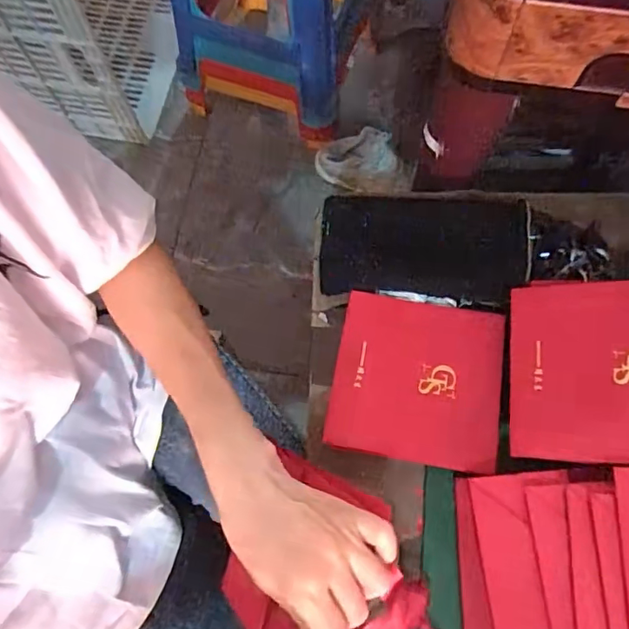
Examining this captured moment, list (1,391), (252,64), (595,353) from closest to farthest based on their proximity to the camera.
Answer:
(1,391), (595,353), (252,64)

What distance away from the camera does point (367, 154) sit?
104.8cm

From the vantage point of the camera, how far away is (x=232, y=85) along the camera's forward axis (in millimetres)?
1082

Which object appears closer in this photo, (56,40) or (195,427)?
(195,427)

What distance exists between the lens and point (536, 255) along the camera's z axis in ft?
1.63

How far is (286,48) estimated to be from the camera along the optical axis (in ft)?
3.18

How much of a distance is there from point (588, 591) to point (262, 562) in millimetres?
213

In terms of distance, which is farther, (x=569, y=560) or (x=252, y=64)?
(x=252, y=64)

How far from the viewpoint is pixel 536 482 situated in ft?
1.24

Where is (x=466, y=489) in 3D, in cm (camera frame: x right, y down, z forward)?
(12.1, 13.8, 41.2)

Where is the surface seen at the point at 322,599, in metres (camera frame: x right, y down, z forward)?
(0.005, 0.168, 0.306)

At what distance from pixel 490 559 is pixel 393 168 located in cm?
80.7

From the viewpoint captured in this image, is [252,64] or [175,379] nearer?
[175,379]

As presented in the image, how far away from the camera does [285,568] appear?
314 mm

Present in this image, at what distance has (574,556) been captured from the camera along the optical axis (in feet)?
1.14

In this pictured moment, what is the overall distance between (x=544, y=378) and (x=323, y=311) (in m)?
0.20

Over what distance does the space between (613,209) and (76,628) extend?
2.078ft

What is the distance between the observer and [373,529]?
0.34 m

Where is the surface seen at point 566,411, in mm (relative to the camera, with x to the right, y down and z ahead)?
(190, 73, 391)

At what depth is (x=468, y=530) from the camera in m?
0.41

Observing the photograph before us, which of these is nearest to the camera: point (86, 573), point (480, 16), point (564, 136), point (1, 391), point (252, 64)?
point (1, 391)

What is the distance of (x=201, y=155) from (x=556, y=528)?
41.09 inches

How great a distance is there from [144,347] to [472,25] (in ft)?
1.10
